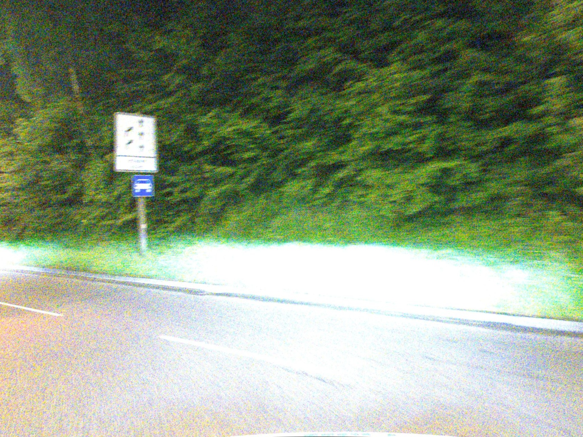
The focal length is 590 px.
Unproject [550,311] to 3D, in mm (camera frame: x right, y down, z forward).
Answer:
(3656, 1249, 8164)

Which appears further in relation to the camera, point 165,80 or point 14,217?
point 14,217

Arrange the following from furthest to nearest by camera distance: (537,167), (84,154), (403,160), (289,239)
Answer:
1. (84,154)
2. (289,239)
3. (403,160)
4. (537,167)

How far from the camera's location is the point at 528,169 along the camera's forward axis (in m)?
11.5

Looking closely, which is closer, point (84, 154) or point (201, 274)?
point (201, 274)

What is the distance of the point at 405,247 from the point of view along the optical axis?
12739mm

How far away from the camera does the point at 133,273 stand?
15737mm

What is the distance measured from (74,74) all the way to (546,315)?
20.4 metres

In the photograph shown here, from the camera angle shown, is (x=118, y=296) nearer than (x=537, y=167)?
No

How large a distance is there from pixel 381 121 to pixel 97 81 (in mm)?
15531

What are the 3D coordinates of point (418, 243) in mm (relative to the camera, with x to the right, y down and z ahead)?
(2745, 506, 12661)

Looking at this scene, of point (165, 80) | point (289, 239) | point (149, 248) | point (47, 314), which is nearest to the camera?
point (47, 314)

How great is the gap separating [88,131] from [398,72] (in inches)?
570

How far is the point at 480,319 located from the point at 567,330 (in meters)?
1.24

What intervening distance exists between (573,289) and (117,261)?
13.0 metres

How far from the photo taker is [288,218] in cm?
1663

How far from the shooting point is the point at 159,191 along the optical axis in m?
20.2

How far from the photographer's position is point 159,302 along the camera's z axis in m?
11.7

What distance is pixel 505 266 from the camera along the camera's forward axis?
29.7 feet

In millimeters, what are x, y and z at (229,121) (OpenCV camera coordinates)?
(-1793, -2700, 17253)

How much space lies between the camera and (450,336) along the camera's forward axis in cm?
766

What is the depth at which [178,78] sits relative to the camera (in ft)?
63.2

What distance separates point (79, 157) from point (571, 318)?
64.3ft
